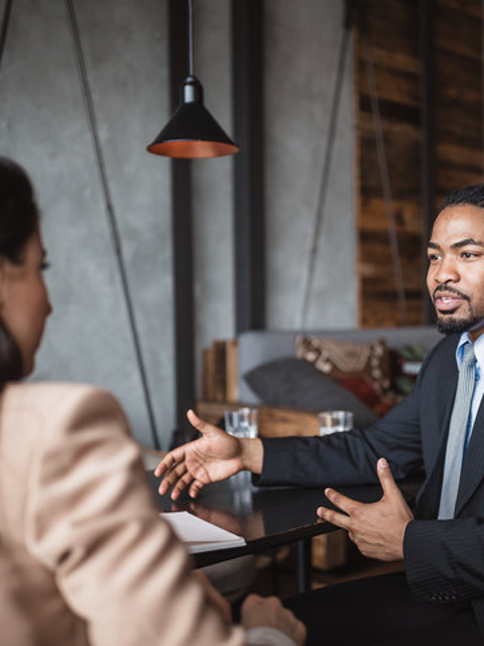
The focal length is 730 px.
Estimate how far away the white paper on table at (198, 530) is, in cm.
129.0
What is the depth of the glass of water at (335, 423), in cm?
205.3
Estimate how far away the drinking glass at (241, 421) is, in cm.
203.5
